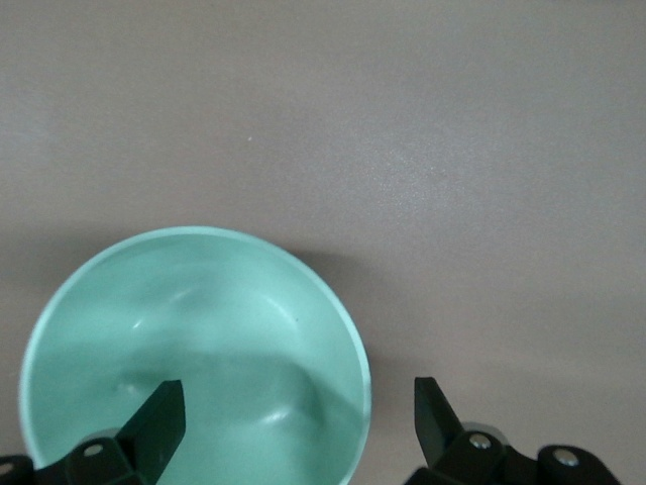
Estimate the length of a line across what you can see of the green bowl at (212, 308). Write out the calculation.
Physical span ≈ 13.6 cm
Opposite edges: (25, 356), (365, 356)
Span in the image = 365 - 25 = 340 px
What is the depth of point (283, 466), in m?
0.18
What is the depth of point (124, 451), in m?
0.11
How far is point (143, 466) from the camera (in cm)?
11.6
